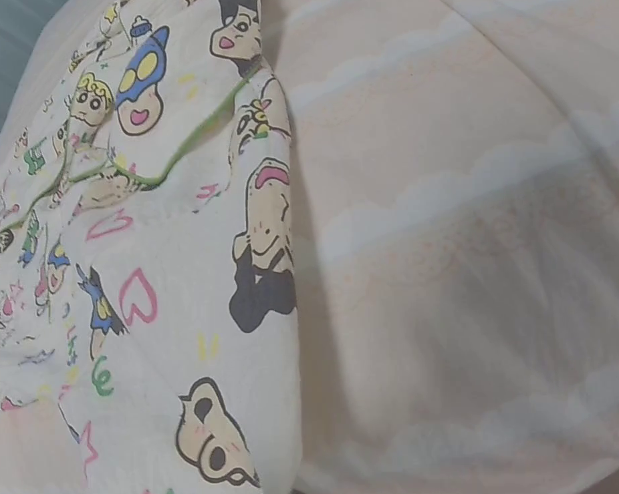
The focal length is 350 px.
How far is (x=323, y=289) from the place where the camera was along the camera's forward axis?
0.12 meters

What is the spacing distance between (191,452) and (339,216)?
0.323ft

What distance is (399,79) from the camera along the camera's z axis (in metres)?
0.14

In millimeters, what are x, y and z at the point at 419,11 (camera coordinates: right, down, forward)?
(56, -118, 157)

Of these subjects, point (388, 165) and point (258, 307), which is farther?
point (388, 165)

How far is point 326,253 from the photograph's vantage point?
12.5cm

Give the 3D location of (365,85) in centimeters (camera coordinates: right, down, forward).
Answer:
(2.5, -7.2, 15.1)

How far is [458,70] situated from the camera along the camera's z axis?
0.440 ft

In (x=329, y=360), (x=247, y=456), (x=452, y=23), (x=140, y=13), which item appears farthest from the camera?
(x=140, y=13)

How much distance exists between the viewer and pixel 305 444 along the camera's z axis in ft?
0.34

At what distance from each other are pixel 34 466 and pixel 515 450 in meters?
0.27

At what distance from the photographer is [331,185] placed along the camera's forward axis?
13.7cm

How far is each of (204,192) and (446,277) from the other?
0.329 feet

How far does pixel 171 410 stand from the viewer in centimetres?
11.0

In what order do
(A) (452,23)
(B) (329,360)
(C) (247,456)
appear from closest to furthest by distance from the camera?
(C) (247,456), (B) (329,360), (A) (452,23)

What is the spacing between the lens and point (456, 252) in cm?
10.8

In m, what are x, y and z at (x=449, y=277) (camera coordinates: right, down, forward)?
(0.044, 0.008, 0.106)

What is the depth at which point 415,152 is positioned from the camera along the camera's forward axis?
0.418 ft

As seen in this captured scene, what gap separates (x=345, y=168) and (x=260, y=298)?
0.07 m

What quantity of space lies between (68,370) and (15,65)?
1.78 metres

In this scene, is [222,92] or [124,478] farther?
[222,92]

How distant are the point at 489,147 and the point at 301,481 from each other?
13.4 centimetres

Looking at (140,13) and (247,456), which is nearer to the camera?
(247,456)
